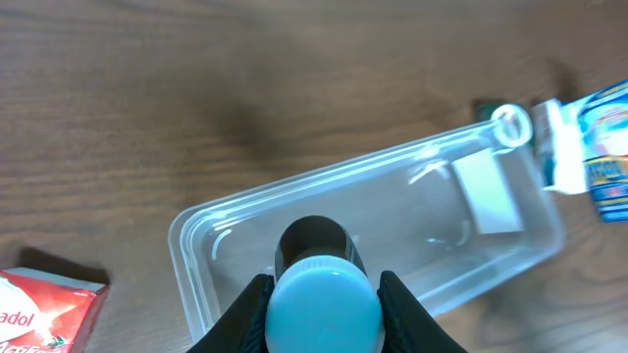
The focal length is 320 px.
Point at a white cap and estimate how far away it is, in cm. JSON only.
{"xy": [324, 314], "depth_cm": 7.7}
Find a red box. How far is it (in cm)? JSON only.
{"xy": [51, 303], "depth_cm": 23.2}
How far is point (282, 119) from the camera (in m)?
0.349
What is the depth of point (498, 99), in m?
0.444
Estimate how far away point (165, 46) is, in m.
0.333
